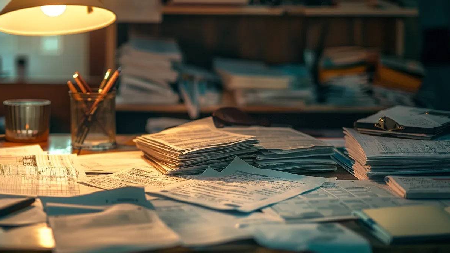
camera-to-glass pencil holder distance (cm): 149
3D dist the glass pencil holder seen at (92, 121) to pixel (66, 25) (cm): 20
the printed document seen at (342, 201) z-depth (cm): 110
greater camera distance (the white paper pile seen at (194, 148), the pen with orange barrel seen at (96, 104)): pen with orange barrel
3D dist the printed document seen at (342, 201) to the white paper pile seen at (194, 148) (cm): 28
